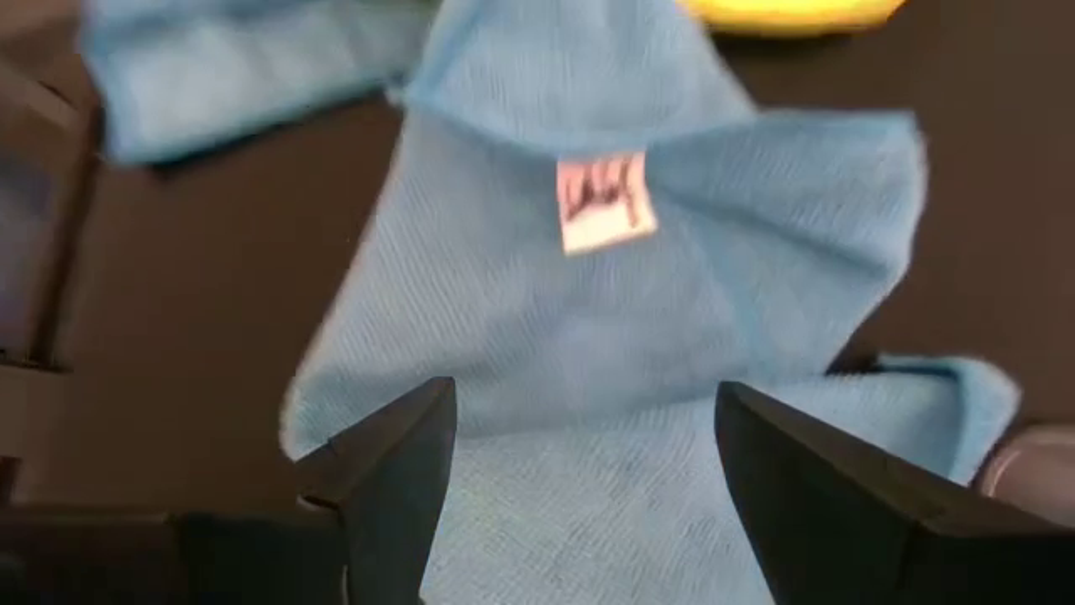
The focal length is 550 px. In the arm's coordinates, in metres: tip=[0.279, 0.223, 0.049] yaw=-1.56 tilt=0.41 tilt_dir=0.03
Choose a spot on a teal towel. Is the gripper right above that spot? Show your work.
Teal towel: pixel (654, 320)
Spot straight below the gripper: (577, 377)
Gap right in the image ≈ 0.023 m
Gap up in the image ≈ 0.017 m
Image right, in the arm's axes = (cos(yaw), sin(yaw)) = (cos(-1.56), sin(-1.56)) = (0.011, -1.000)
Image up, in the arm's axes = (-sin(yaw), cos(yaw)) = (1.000, 0.011)
Move = gap right · image right + gap up · image up = 0.023 · (0.011, -1.000) + 0.017 · (1.000, 0.011) = (0.017, -0.023) m
Target = tip + move = (0.279, 0.223) + (0.017, -0.023) = (0.296, 0.200) m
Length of the move = √(0.017² + (-0.023)²) = 0.029 m
Lined up (within 0.02 m)? 0.029 ≥ 0.02, so no
